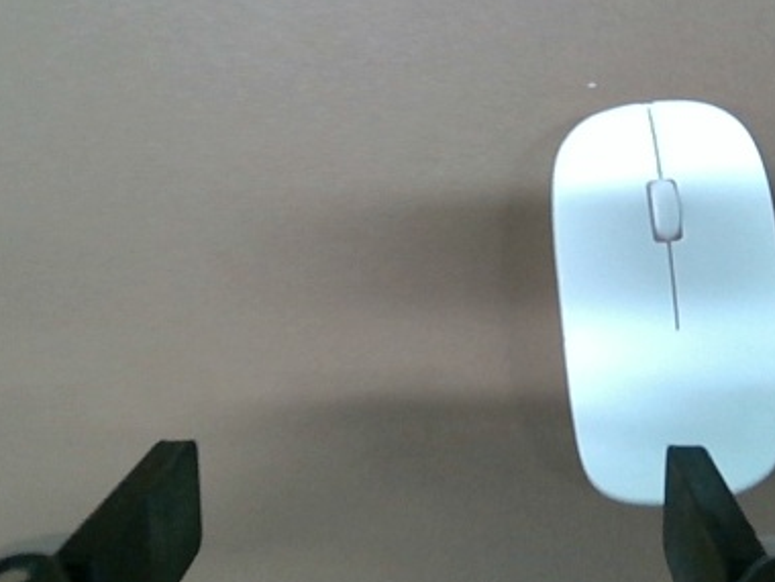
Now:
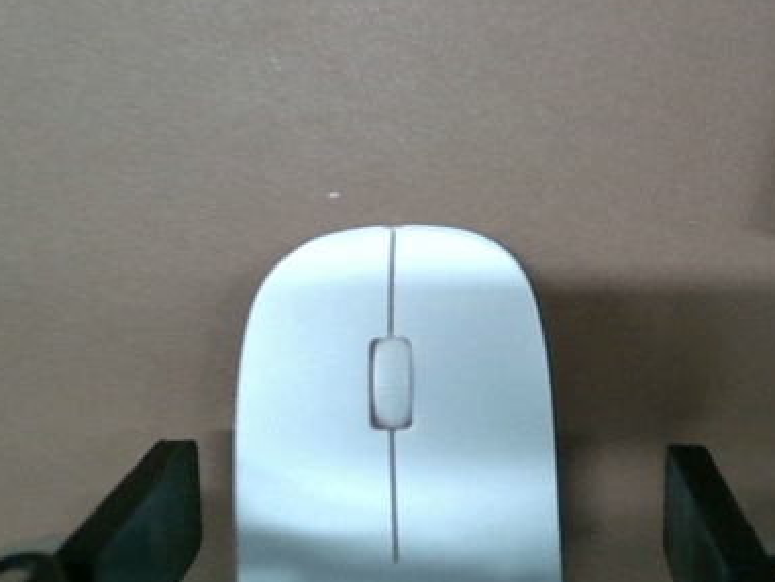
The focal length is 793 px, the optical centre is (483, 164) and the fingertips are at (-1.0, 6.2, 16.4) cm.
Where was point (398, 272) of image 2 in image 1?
[658, 136]
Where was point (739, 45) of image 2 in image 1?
out of view
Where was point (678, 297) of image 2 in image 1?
out of view
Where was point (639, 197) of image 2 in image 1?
out of view
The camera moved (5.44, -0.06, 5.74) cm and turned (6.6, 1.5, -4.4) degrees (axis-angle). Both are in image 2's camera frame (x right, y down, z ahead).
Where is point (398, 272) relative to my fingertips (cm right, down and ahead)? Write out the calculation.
Match in image 1: (658, 136)
Lens distortion: small
Without the rotation = (658, 136) rotated by (-6.6, -1.5, 4.4) degrees = (635, 240)
Parallax in x = 635 - 398 = 237 px
Pixels from centre = 635 - 483 = 152 px
Depth = (focal length * move right - pixels from centre * move ahead) / parallax = (793 * 5.44 - 152 * 5.74) / 237 = (4313.92 - 872.48) / 237 = 3441.44 / 237 = 14.5 cm
Right of the camera = (x - centre x) * depth / focal length = (398 - 483) * 14.5 / 793 = -1.6 cm
Down from the camera = (y - centre y) * depth / focal length = (272 - 164) * 14.5 / 793 = 2.0 cm
From the fingertips = (right, down, depth) - fingertips = (-1.6, 2.0, 14.5) - (-1.0, 6.2, 16.4) = (-0.6, -4.2, -1.9) cm
Between the fingers? no
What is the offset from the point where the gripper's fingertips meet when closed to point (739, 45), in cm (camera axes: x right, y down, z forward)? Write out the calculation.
Match in image 1: out of view, so can't triangulate
Depth by eye ≈ 15.9 cm
Right of the camera = (x - centre x) * depth / focal length = (739 - 483) * 15.9 / 793 = 5.1 cm
Down from the camera = (y - centre y) * depth / focal length = (45 - 164) * 15.9 / 793 = -2.4 cm
From the fingertips = (right, down, depth) - fingertips = (5.1, -2.4, 15.9) - (-1.0, 6.2, 16.4) = (6.1, -8.6, -0.5) cm
Between the fingers? no
